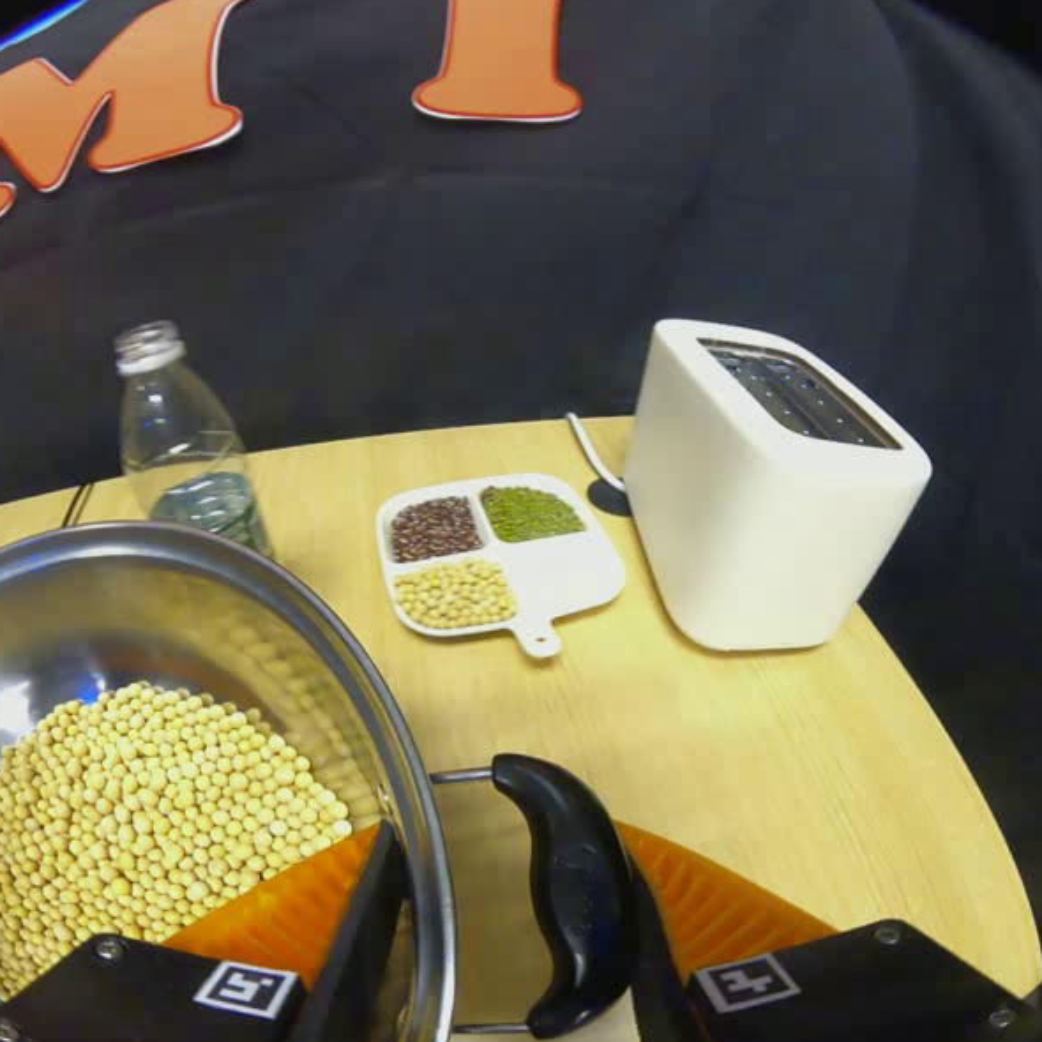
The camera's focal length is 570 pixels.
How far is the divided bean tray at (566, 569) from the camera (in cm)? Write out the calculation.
Real span ≈ 13.8 cm
Edge pixels: (383, 582), (616, 556)
Apparent span = √((616 − 383)² + (582 − 556)²) = 234 px
Depth = focal length × real span ÷ apparent span = 570 × 13.8 ÷ 234 = 33.6 cm
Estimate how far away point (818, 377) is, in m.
0.277
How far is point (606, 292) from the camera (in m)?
0.463
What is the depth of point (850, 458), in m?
0.197
